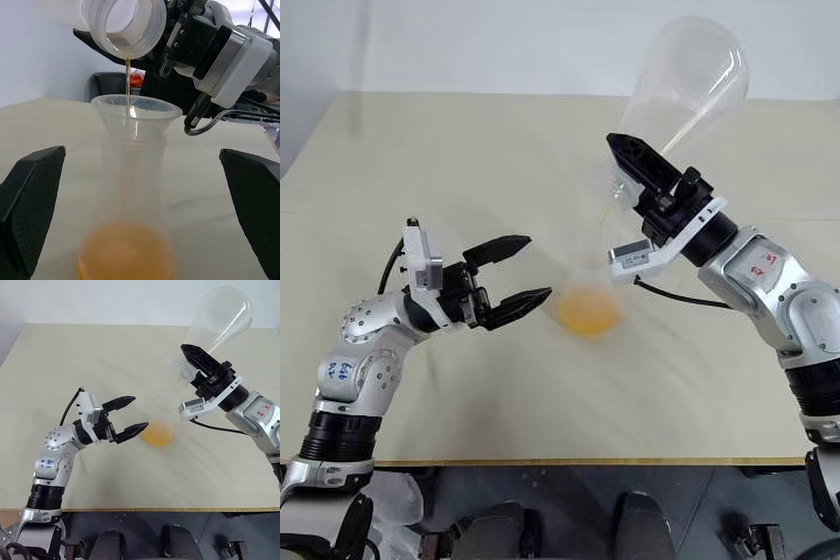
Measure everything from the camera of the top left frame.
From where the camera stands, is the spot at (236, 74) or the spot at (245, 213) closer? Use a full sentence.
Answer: Of the spot at (245, 213) and the spot at (236, 74), the one nearer the lens is the spot at (245, 213).
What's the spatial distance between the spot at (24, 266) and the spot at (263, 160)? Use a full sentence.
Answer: In the real scene, the spot at (24, 266) and the spot at (263, 160) are separated by 8.5 centimeters, point to point.
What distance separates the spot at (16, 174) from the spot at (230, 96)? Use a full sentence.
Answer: Measured in 3D, the distance from the spot at (16, 174) to the spot at (230, 96) is 14.6 centimeters.
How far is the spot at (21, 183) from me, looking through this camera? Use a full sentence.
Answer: In this image, the depth of the spot at (21, 183) is roughly 6.2 centimeters.
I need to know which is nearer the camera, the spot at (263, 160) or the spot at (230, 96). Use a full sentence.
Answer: Between the spot at (263, 160) and the spot at (230, 96), the one more in the foreground is the spot at (263, 160).
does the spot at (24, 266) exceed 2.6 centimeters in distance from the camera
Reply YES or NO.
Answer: YES
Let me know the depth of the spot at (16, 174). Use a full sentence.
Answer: Looking through the camera, the spot at (16, 174) is about 6.7 centimeters away.
